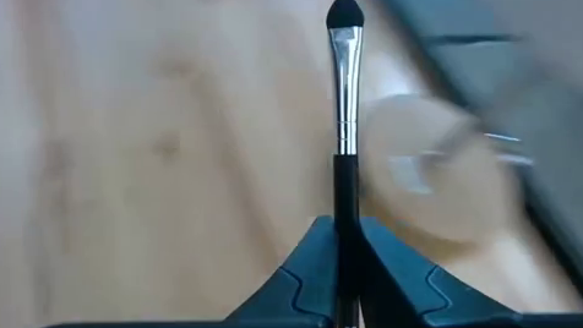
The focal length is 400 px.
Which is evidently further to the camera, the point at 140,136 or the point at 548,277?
the point at 548,277

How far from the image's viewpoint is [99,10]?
32.4 centimetres

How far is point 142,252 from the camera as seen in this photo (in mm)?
232

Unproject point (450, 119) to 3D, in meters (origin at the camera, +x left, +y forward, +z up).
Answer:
(-0.130, 0.317, 0.037)

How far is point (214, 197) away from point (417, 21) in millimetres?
308

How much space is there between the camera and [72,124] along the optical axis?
0.265m

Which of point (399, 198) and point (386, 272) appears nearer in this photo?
point (386, 272)

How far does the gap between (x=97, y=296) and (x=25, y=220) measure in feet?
0.197

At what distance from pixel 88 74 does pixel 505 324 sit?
1.017 feet

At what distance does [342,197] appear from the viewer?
0.097 metres

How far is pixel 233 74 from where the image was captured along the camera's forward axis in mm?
329

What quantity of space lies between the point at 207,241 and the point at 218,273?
21mm

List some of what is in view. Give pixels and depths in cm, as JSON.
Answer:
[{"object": "thin makeup brush", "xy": [346, 98], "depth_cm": 9.5}]

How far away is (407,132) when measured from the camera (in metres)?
0.299

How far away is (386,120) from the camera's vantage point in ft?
0.988

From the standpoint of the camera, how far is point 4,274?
0.686ft

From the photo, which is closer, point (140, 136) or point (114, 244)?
point (114, 244)

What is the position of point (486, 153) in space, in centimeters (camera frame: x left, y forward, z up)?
(-15.9, 31.3, 0.9)
